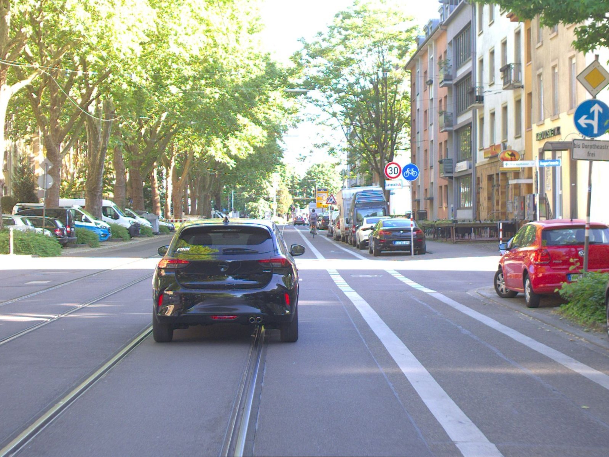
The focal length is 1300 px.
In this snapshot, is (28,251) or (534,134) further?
(534,134)

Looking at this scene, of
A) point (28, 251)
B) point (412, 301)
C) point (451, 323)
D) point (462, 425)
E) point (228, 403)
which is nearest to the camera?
point (462, 425)

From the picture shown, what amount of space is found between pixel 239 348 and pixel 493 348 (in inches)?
120

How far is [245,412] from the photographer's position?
404 inches

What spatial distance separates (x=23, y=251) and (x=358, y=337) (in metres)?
32.3

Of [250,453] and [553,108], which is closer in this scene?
[250,453]

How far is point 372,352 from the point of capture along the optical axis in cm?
1474

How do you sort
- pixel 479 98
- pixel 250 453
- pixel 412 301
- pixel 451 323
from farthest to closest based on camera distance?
1. pixel 479 98
2. pixel 412 301
3. pixel 451 323
4. pixel 250 453

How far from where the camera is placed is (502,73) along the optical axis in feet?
220

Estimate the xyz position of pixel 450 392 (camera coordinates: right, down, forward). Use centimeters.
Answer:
(129, 144, 1156)

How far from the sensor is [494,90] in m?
68.8

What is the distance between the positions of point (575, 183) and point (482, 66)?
2966cm

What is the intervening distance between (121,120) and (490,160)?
20.6 m

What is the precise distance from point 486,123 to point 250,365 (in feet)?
196

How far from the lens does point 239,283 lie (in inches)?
568

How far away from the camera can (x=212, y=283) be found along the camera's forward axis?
14341 mm

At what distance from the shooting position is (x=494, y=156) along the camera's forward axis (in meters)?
69.8

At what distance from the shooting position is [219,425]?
374 inches

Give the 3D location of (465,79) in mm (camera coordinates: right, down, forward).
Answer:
(9820, -9038, 79683)

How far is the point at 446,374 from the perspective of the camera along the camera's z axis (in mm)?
12836

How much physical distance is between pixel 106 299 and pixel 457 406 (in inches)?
566

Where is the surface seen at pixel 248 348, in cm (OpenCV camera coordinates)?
(-64, 137, 1499)

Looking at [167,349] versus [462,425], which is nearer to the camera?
[462,425]
